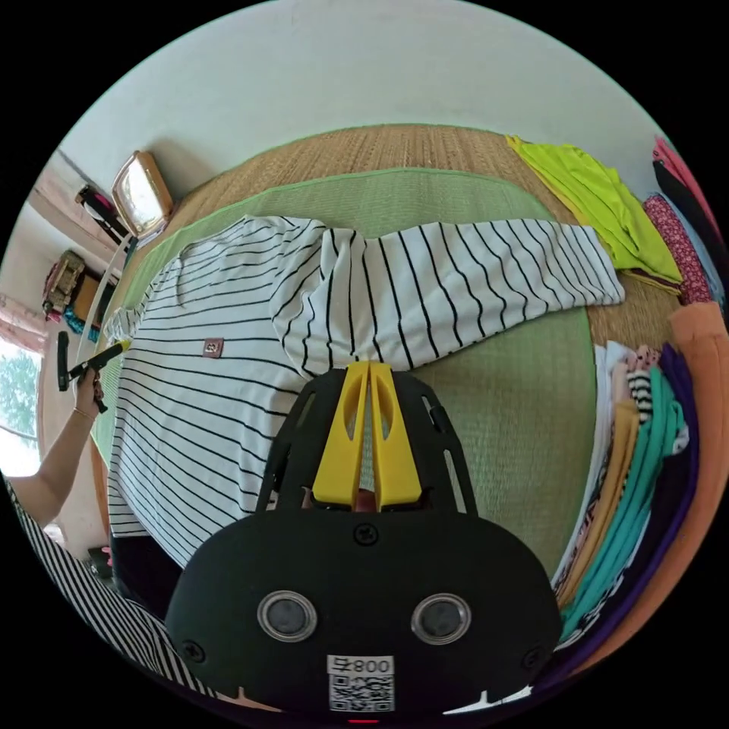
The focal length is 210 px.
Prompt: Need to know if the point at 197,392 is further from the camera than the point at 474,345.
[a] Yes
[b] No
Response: a

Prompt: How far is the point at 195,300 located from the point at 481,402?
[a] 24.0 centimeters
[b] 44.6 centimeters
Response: b

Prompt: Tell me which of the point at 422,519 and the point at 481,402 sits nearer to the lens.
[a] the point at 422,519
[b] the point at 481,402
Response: a

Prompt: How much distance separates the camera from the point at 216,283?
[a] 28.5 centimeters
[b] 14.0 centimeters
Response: a

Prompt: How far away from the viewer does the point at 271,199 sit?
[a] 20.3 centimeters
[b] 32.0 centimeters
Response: b

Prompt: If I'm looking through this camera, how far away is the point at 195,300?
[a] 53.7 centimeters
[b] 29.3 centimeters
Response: b

